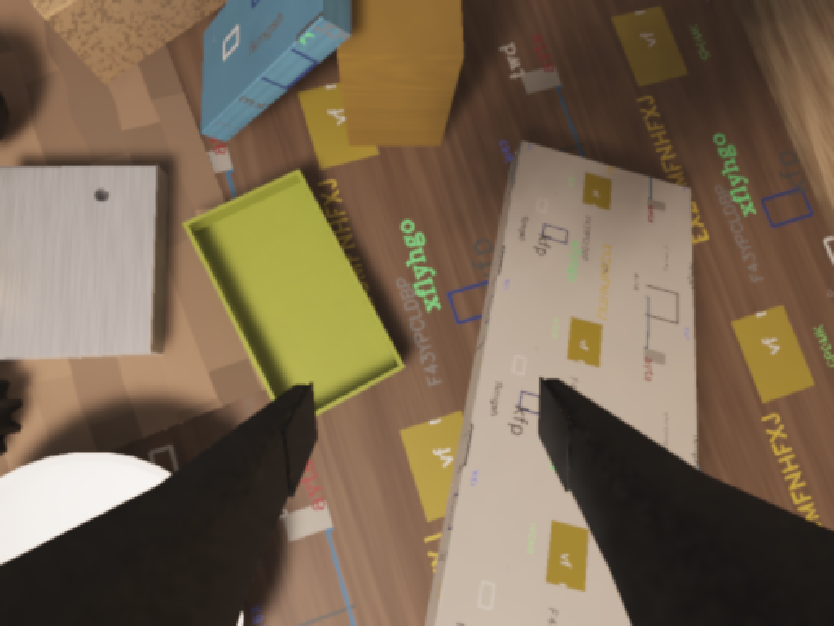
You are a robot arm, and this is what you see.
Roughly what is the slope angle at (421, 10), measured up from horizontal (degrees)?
About 0°.

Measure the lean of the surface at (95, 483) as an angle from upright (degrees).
About 49°.

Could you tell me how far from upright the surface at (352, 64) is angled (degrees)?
About 0°.

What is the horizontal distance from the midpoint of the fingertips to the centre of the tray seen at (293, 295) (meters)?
About 0.065 metres.

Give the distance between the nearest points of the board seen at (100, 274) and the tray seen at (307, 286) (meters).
About 0.011 metres.

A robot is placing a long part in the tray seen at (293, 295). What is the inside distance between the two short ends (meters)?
About 0.097 metres.

